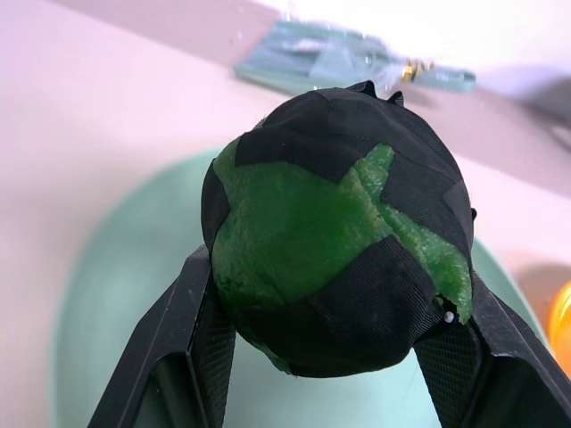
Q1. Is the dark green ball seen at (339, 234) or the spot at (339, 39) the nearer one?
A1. The dark green ball seen at (339, 234).

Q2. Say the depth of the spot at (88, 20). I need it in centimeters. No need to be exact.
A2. 29 cm.

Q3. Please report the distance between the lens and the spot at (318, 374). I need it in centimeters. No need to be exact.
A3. 7 cm.

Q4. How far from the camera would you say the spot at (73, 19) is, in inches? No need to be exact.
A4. 11 in.

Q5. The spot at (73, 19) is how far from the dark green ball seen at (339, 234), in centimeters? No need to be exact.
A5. 33 cm.

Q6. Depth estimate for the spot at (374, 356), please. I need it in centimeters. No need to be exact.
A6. 6 cm.

